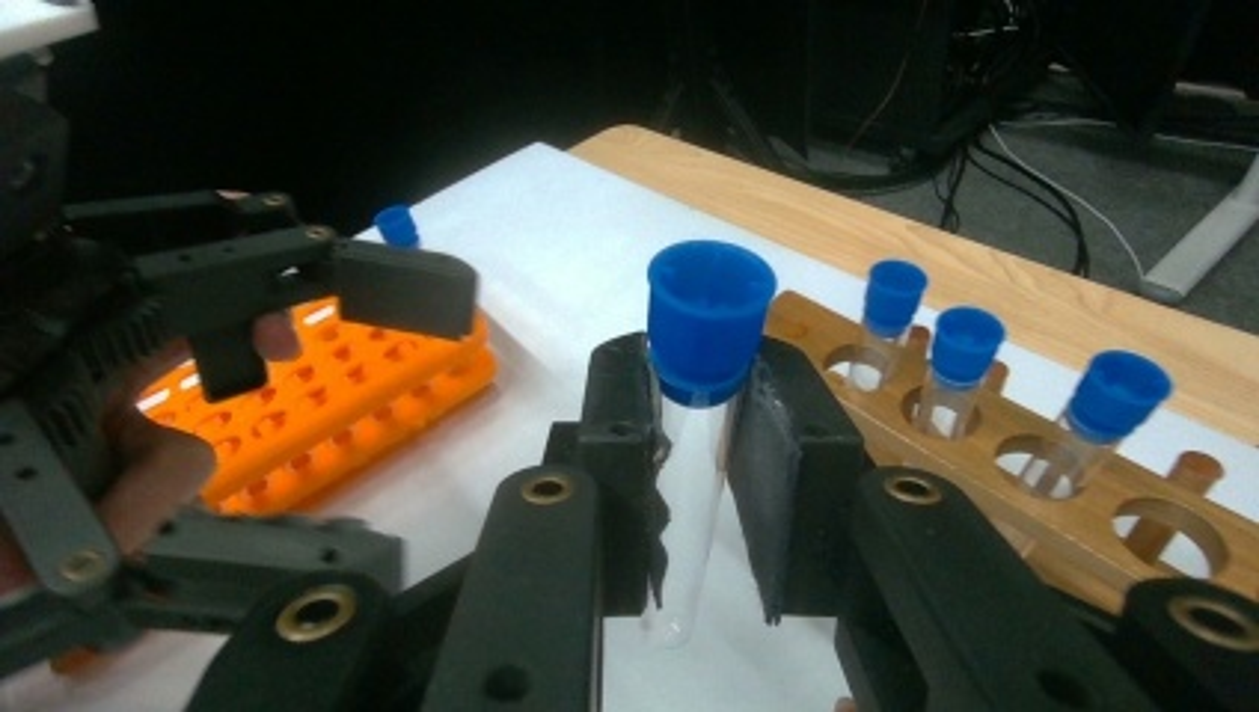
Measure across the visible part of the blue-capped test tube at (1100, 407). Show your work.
Physical span ≈ 4.6 cm
Opposite edges: (1026, 485), (1147, 359)
Apparent span = √((1147 - 1026)² + (485 - 359)²) = 175 px
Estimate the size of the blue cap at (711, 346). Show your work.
Physical span ≈ 1.9 cm
Opposite edges: (711, 241), (711, 404)
Apparent span = 404 - 241 = 163 px
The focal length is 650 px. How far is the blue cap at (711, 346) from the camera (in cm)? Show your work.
Depth = focal length · physical span / apparent span = 650 · 1.9 / 163 = 7.6 cm
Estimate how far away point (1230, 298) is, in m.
1.138
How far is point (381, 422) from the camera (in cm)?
32.6
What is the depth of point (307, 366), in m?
0.328
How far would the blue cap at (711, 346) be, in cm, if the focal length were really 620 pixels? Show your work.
Depth = focal length · physical span / apparent span = 620 · 1.9 / 163 = 7.2 cm
